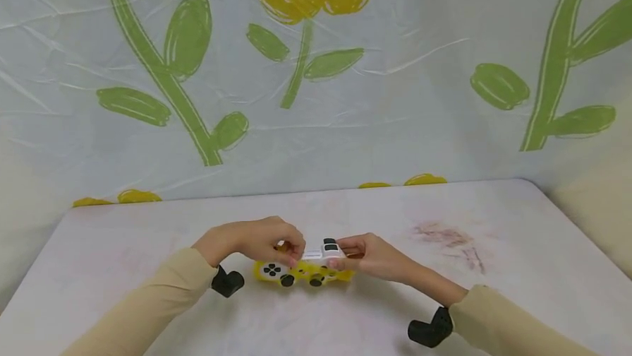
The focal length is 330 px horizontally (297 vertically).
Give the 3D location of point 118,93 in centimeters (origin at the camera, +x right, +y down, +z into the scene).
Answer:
(-32.7, -15.3, 50.1)

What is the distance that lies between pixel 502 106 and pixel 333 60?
0.319m

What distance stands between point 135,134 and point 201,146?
0.406ft

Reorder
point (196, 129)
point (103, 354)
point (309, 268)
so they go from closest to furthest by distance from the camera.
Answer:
1. point (103, 354)
2. point (309, 268)
3. point (196, 129)

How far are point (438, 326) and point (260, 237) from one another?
0.793 ft

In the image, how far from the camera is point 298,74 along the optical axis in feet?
1.688

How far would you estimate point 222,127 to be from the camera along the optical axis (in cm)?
57.7

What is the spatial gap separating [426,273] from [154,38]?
0.528 m

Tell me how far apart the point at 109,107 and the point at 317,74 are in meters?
0.357

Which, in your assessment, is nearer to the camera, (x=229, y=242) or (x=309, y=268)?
(x=229, y=242)

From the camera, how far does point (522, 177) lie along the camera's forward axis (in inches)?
29.75

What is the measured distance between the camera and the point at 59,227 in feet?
2.110

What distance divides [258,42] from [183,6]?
11.7cm

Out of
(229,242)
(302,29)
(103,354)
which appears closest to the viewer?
(103,354)

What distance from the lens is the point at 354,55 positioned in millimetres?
509

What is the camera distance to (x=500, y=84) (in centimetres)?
58.4

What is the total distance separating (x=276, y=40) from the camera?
46.9 centimetres

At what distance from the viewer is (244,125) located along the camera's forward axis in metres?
0.572

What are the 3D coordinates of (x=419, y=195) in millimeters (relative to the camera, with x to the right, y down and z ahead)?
(213, 39, 736)

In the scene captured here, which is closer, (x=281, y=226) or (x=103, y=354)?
(x=103, y=354)

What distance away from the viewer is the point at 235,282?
0.436m

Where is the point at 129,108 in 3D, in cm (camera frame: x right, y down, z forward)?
(-32.2, -13.0, 52.6)

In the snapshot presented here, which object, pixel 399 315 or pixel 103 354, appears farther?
pixel 399 315
